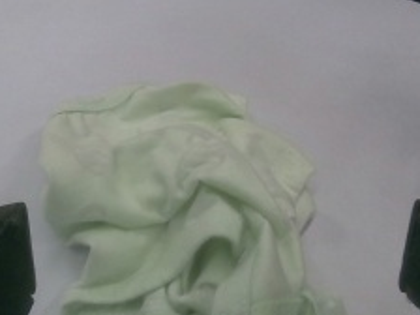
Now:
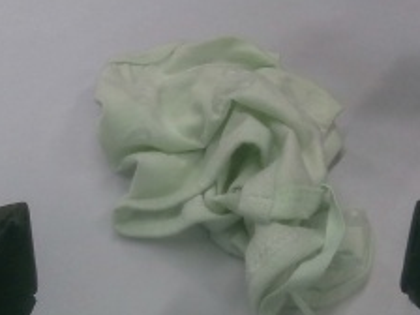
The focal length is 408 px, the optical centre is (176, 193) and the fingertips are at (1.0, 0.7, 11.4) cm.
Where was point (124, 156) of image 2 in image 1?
[75, 233]
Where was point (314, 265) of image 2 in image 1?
out of view
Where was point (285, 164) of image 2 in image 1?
[262, 269]
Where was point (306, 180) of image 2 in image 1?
[284, 289]
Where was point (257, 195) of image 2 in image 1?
[231, 313]
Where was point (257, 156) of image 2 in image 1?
[228, 249]
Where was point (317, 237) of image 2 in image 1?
out of view
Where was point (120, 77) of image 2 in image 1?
[71, 131]
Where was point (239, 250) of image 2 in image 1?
out of view
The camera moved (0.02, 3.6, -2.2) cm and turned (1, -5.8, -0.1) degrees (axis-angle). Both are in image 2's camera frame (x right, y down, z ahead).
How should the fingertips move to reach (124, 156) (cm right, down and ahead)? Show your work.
Match in image 1: (75, 233)
Lens distortion: small
Corrected for the turn = (75, 233) rotated by (-1, 5.8, 0.1) degrees = (118, 239)
Shift in y = 239 - 156 = 83 px
Pixels from centre = 239 - 193 = 46 px
Depth = (focal length × move down - pixels from centre × move ahead) / shift = (408 × 3.6 - 46 × (-2.2)) / 83 = (1468.8 - (-101.2)) / 83 = 1570 / 83 = 18.9 cm
Right of the camera = (x - centre x) × depth / focal length = (124 - 176) × 18.9 / 408 = -2.4 cm
Down from the camera = (y - centre y) × depth / focal length = (156 - 193) × 18.9 / 408 = -1.7 cm
Offset = (right, down, depth) - fingertips = (-2.4, -1.7, 18.9) - (1.0, 0.7, 11.4) = (-3.4, -2.4, 7.5) cm
Would the fingertips close on that exact spot? no
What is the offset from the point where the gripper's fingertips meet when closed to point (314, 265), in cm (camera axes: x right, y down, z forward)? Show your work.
Match in image 1: out of view, so can't triangulate
Depth by eye ≈ 12.6 cm
Right of the camera = (x - centre x) × depth / focal length = (314 - 176) × 12.6 / 408 = 4.3 cm
Down from the camera = (y - centre y) × depth / focal length = (265 - 193) × 12.6 / 408 = 2.2 cm
Offset = (right, down, depth) - fingertips = (4.3, 2.2, 12.6) - (1.0, 0.7, 11.4) = (3.3, 1.5, 1.2) cm
Would the fingertips close on that exact spot? maybe
